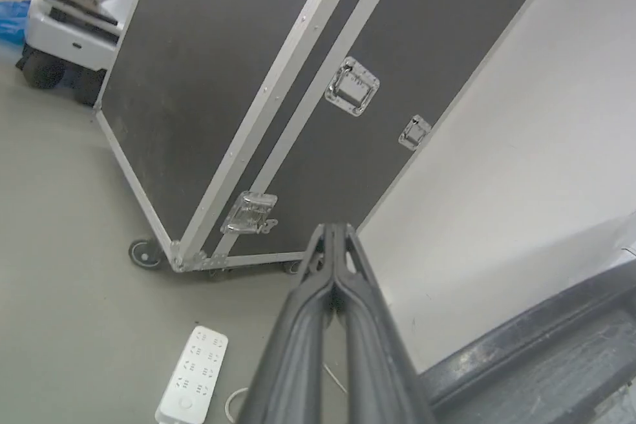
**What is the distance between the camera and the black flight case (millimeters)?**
Approximately 636 mm

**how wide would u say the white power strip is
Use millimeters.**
Approximately 94 mm

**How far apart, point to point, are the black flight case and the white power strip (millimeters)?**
Approximately 624 mm

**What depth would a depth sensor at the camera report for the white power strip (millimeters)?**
Approximately 694 mm

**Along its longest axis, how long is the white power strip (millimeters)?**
Approximately 233 mm

